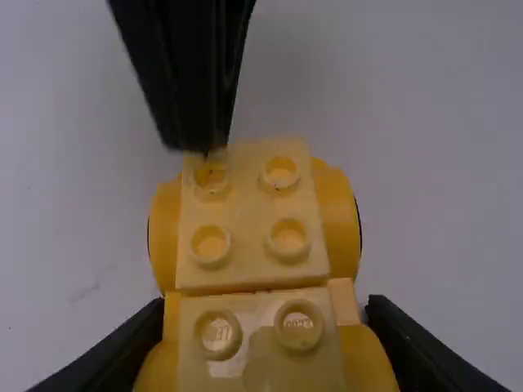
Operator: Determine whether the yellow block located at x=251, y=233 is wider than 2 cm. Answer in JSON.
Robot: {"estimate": true}
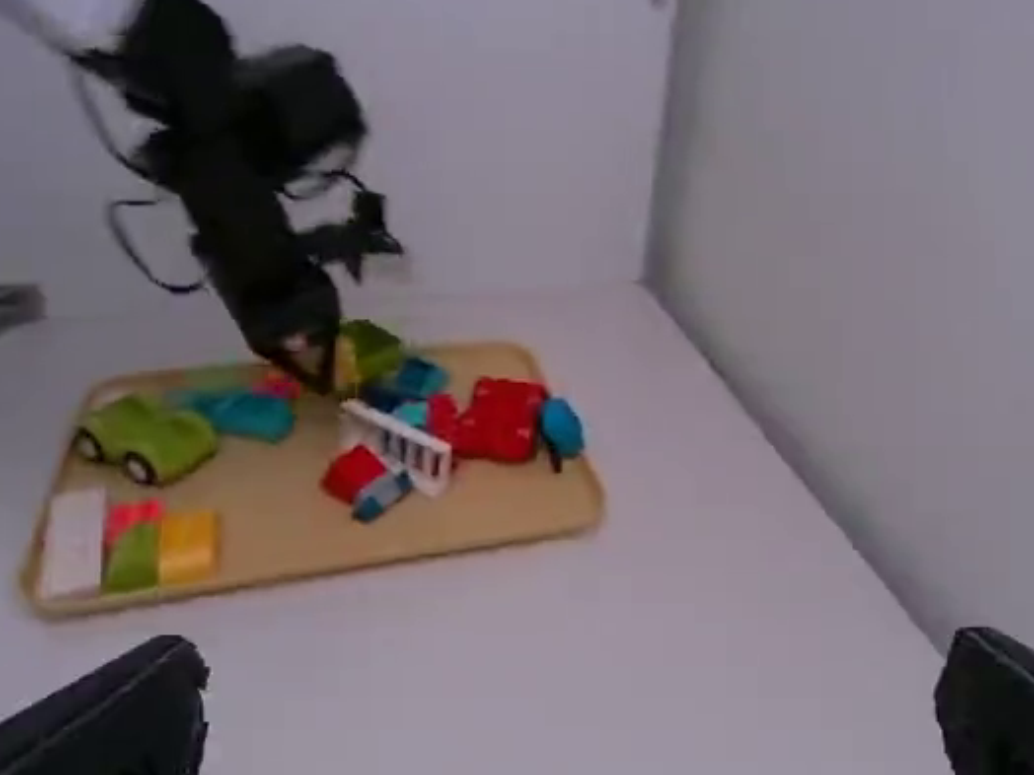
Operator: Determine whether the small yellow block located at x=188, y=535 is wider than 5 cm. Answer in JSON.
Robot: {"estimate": false}
